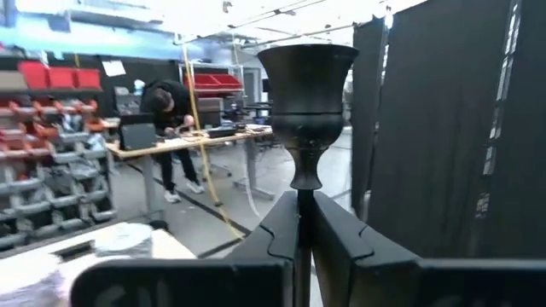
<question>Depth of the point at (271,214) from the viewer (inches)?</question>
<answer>About 3.3 inches</answer>
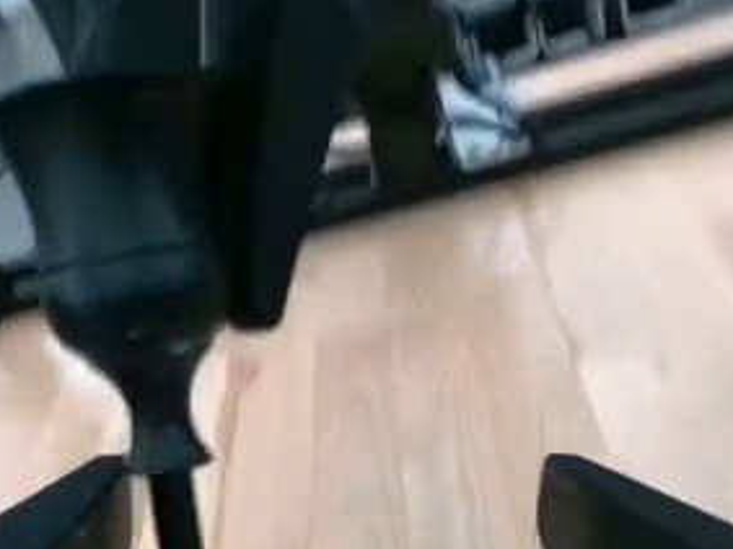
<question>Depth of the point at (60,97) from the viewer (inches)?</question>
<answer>About 3.5 inches</answer>
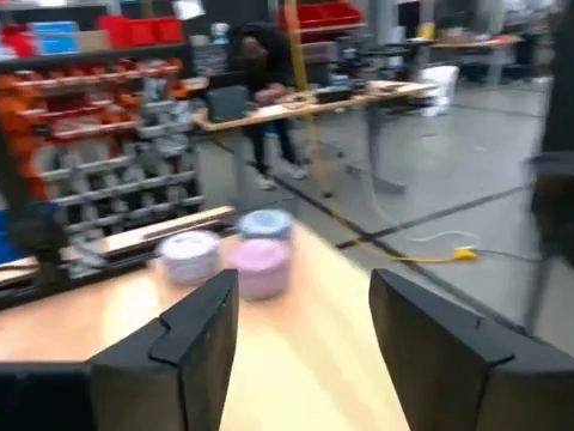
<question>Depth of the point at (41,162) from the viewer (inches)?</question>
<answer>About 86.0 inches</answer>
